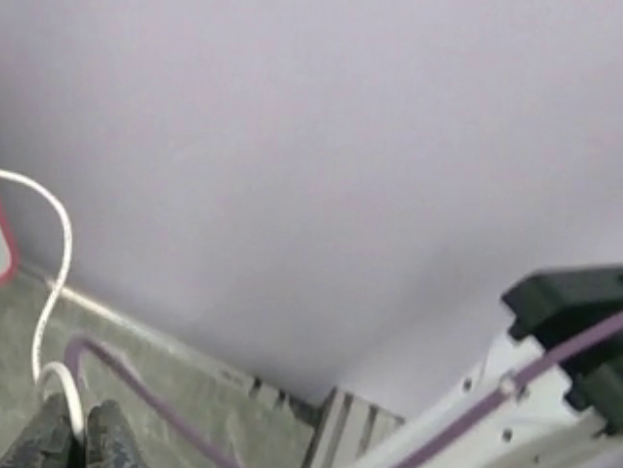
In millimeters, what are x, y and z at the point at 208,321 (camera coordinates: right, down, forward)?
(-114, 97, 926)

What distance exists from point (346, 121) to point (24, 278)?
0.381 meters

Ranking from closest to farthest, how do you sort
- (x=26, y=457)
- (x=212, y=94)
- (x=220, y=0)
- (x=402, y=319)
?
(x=26, y=457), (x=220, y=0), (x=212, y=94), (x=402, y=319)

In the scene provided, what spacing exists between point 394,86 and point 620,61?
162mm

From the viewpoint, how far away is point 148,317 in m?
0.947

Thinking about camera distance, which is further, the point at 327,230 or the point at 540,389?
the point at 327,230

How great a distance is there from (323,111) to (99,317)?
1.063 feet

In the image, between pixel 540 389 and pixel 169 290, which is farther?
pixel 169 290

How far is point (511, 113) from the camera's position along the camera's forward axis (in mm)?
731

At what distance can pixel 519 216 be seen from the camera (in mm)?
779

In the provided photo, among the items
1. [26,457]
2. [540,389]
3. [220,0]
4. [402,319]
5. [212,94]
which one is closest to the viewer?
[26,457]

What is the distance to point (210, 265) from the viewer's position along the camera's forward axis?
0.883m

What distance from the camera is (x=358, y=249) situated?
2.734 ft

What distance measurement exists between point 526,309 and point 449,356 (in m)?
0.410

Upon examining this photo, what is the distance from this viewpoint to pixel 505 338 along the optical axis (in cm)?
48.6

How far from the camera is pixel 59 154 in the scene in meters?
0.853

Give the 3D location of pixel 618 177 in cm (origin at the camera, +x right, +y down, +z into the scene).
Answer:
(23.6, -4.2, 74.1)

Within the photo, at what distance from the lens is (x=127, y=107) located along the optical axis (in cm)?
80.5

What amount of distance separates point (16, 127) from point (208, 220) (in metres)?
0.225

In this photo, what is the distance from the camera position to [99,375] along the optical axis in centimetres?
82.0

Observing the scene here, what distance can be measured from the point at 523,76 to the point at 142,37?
0.321 meters

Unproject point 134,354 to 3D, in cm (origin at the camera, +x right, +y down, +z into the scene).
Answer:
(-18.4, 12.6, 86.1)

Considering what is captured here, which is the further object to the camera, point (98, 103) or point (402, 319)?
point (402, 319)
